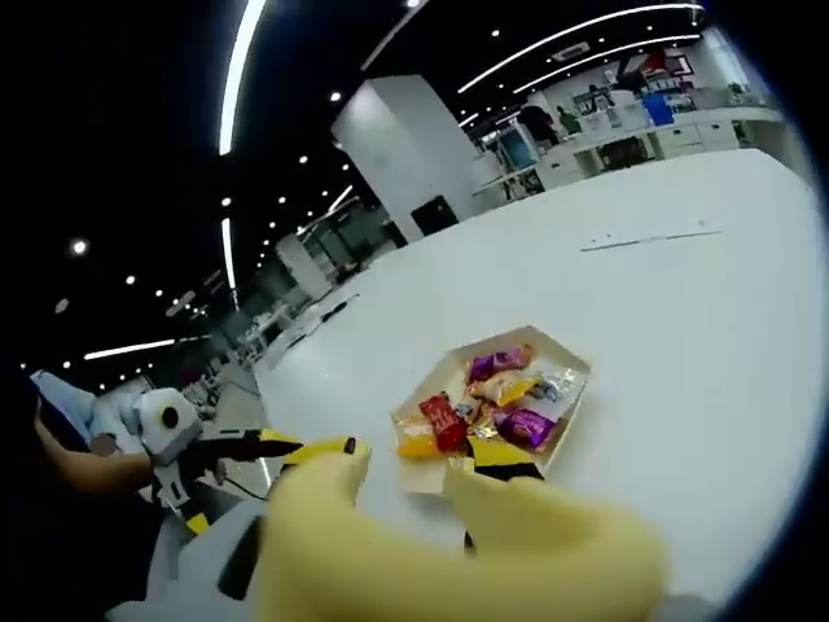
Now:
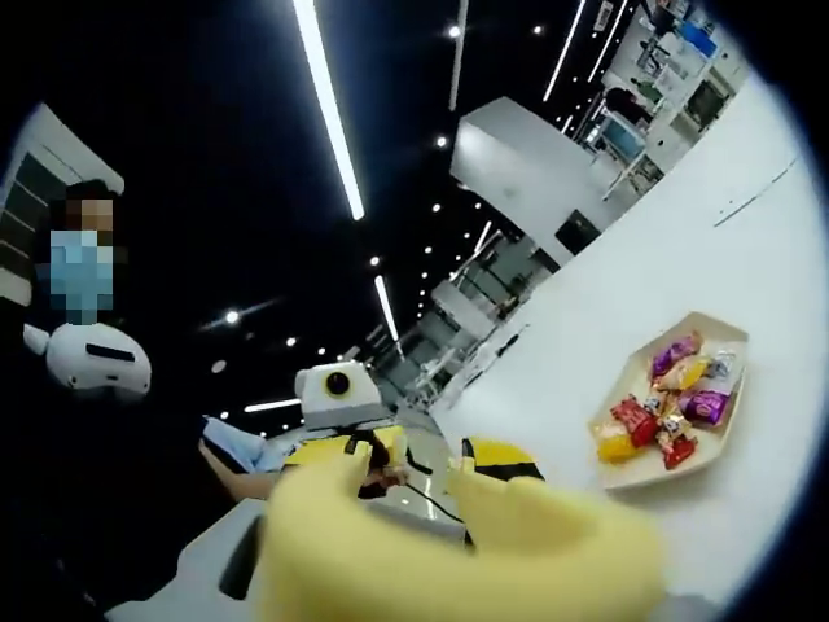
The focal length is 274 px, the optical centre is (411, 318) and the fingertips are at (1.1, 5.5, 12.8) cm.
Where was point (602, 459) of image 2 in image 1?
[404, 457]
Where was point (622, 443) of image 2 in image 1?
[426, 444]
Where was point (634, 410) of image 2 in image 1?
[443, 411]
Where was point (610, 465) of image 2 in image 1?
[412, 465]
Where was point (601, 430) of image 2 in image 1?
[406, 425]
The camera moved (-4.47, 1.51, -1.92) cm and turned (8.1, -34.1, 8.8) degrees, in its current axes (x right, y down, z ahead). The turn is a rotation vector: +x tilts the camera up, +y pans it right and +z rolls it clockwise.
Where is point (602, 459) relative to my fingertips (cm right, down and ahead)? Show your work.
Same point in image 1: (404, 457)
Lens distortion: too large to triangulate
Depth ~ 19.7 cm
Right of the camera ~ 19.2 cm
Down from the camera ~ 14.0 cm
Offset = (right, down, depth) - fingertips = (19.2, 14.0, 19.7) - (1.1, 5.5, 12.8) = (18.1, 8.5, 6.9) cm
Would the fingertips close on that exact spot? no
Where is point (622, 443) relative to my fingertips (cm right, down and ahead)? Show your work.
Same point in image 1: (426, 444)
Lens distortion: too large to triangulate
Depth ~ 19.3 cm
Right of the camera ~ 21.3 cm
Down from the camera ~ 12.6 cm
Offset = (right, down, depth) - fingertips = (21.3, 12.6, 19.3) - (1.1, 5.5, 12.8) = (20.2, 7.1, 6.5) cm
Would the fingertips close on that exact spot? no
